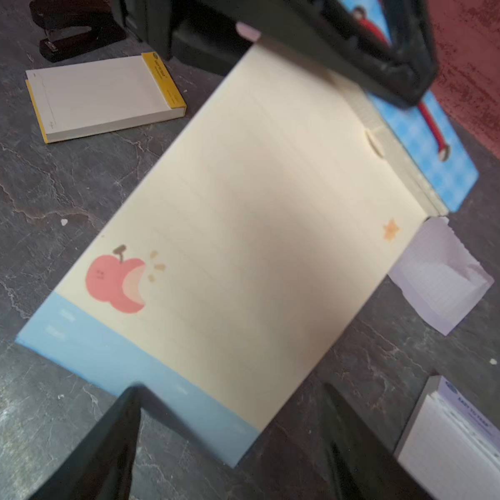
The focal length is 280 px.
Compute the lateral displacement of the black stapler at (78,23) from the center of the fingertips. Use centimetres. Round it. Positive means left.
17

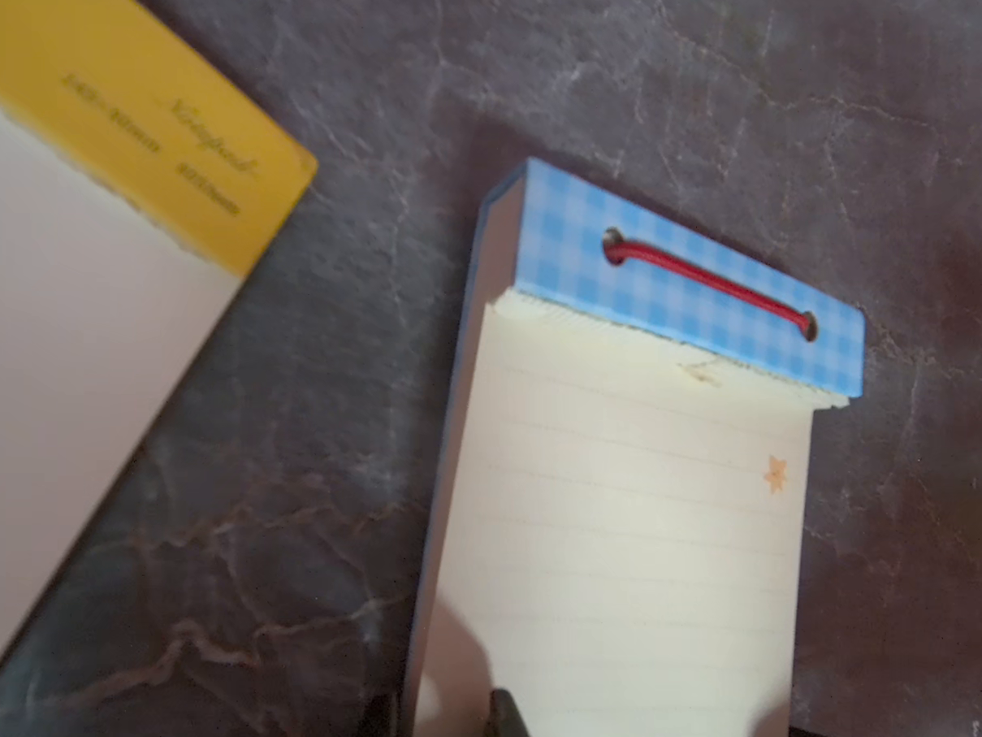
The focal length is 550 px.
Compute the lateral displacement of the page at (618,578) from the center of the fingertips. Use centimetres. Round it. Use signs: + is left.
-3

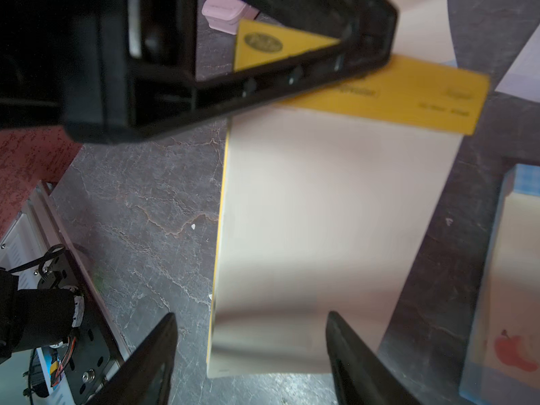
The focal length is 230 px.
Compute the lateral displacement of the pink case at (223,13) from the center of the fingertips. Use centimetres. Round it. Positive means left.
4

